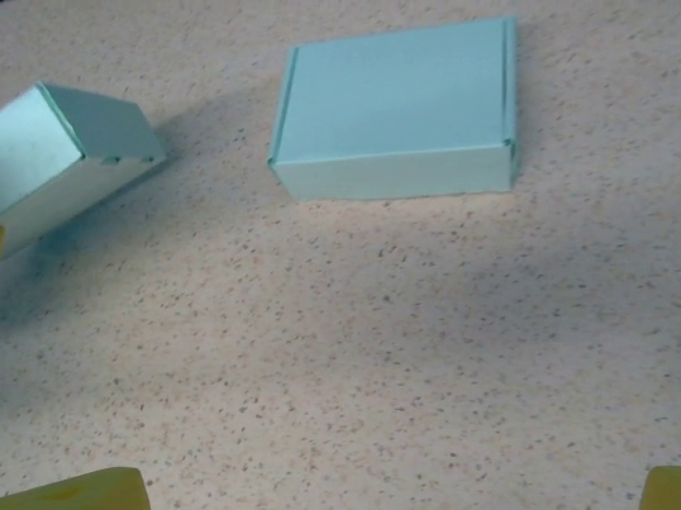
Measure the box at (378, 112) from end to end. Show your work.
Real span ≈ 15.1 cm
Endpoints: (276, 119), (514, 103)
Span in pixels = √((514 - 276)² + (119 - 103)²) = 239 px
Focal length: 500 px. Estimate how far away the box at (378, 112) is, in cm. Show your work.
Distance from the camera = focal length × real span / span in pixels = 500 × 15.1 / 239 = 31.6 cm
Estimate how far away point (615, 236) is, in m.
0.287
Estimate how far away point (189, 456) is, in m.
0.297
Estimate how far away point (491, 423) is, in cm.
26.5
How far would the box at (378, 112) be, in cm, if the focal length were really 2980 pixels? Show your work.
Distance from the camera = focal length × real span / span in pixels = 2980 × 15.1 / 239 = 188.3 cm
